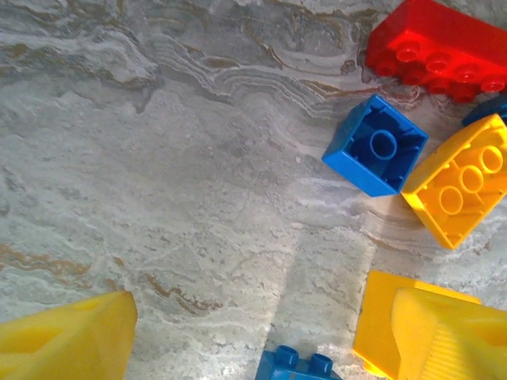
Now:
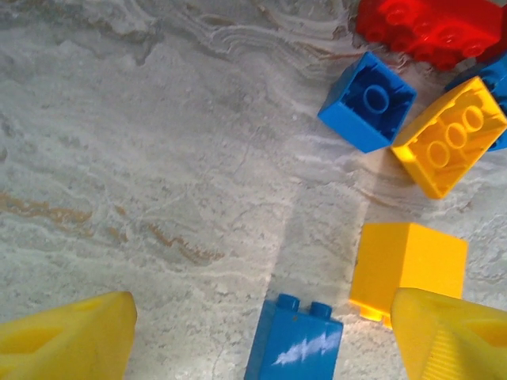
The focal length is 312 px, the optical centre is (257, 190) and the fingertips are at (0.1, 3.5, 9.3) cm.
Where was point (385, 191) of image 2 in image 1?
[394, 235]
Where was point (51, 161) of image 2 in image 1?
[52, 213]
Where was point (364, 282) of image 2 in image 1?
[368, 334]
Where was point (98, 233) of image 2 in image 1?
[97, 285]
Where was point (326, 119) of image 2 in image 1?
[331, 163]
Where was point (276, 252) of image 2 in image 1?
[276, 301]
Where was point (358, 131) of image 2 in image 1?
[364, 177]
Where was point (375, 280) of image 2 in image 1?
[378, 335]
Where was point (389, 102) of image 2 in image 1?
[397, 147]
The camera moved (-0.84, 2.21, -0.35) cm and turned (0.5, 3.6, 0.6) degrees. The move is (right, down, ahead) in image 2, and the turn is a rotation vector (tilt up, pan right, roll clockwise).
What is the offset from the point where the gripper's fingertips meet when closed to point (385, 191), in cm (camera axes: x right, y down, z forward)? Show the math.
In image 1: (394, 235)
Lens distortion: small
With the camera's turn undone = (394, 235) rotated by (-0.5, -3.6, -0.6) degrees = (372, 235)
Disparity in y = 235 - 191 = 44 px
Pixels from centre = 235 - 190 = 45 px
Depth = (focal length * move down - pixels from centre * move ahead) / disparity = (312 * 2.21 - 45 * (-0.35)) / 44 = (689.52 - (-15.75)) / 44 = 705.27 / 44 = 16.0 cm
Right of the camera = (x - centre x) * depth / focal length = (385 - 257) * 16.0 / 312 = 6.6 cm
Down from the camera = (y - centre y) * depth / focal length = (191 - 190) * 16.0 / 312 = 0.1 cm
Offset = (right, down, depth) - fingertips = (6.6, 0.1, 16.0) - (0.1, 3.5, 9.3) = (6.5, -3.4, 6.7) cm
Would the fingertips close on that exact spot? no
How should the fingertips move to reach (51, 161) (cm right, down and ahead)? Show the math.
In image 1: (52, 213)
Lens distortion: small
With the camera's turn undone = (52, 213) rotated by (-0.5, -3.6, -0.6) degrees = (23, 219)
Disparity in y = 219 - 161 = 58 px
Pixels from centre = 219 - 190 = 29 px
Depth = (focal length * move down - pixels from centre * move ahead) / disparity = (312 * 2.21 - 29 * (-0.35)) / 58 = (689.52 - (-10.15)) / 58 = 699.67 / 58 = 12.1 cm
Right of the camera = (x - centre x) * depth / focal length = (51 - 257) * 12.1 / 312 = -8.0 cm
Down from the camera = (y - centre y) * depth / focal length = (161 - 190) * 12.1 / 312 = -1.1 cm
Offset = (right, down, depth) - fingertips = (-8.0, -1.1, 12.1) - (0.1, 3.5, 9.3) = (-8.1, -4.6, 2.8) cm
Would the fingertips close on that exact spot? no
